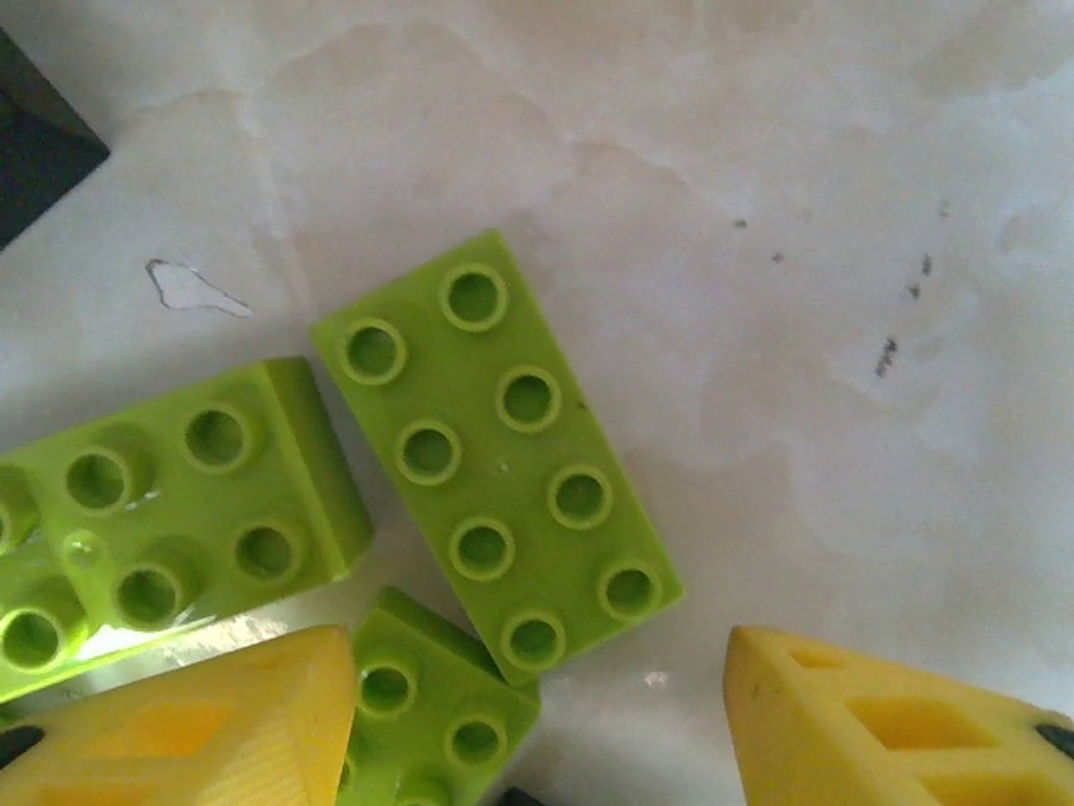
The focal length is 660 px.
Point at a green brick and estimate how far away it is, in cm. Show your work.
Location: (448, 368)
Endpoints: (402, 278), (596, 643)
Span in pixels = √((596 - 402)² + (643 - 278)²) = 413 px
Real span ≈ 6.0 cm
Distance from the camera = focal length · real span / span in pixels = 660 · 6.0 / 413 = 9.6 cm
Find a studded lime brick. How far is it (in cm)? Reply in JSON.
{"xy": [442, 722], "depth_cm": 10.0}
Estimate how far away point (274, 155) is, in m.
0.101
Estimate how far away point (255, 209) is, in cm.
10.2
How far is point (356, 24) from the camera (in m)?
0.099
